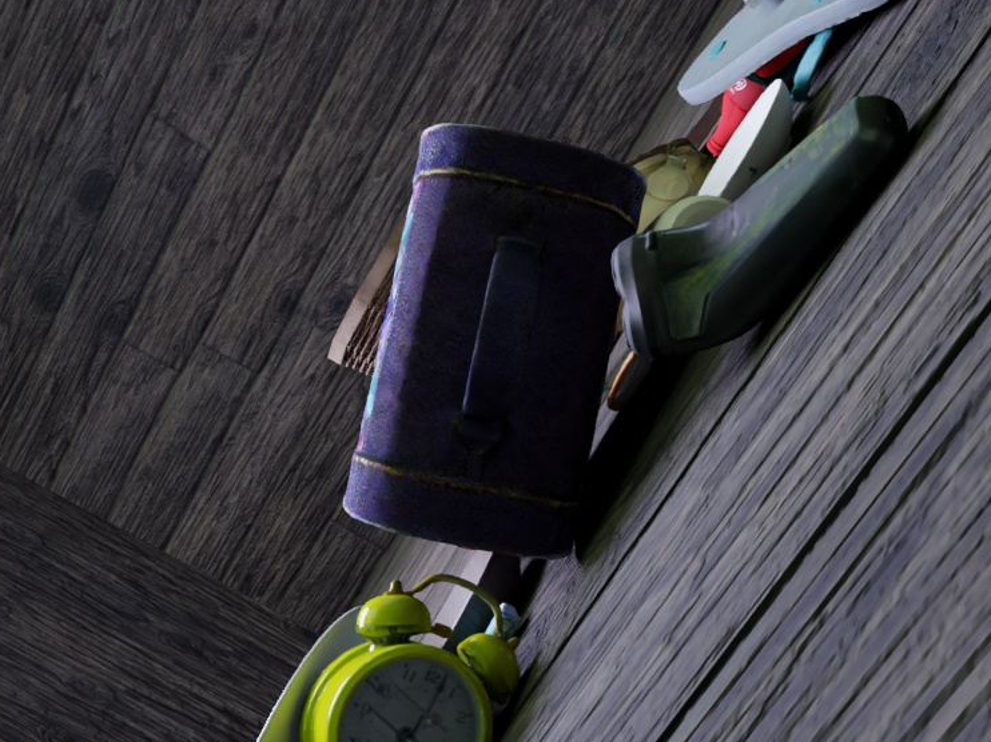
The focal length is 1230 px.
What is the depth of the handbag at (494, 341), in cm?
66.9
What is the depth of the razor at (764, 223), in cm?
49.4
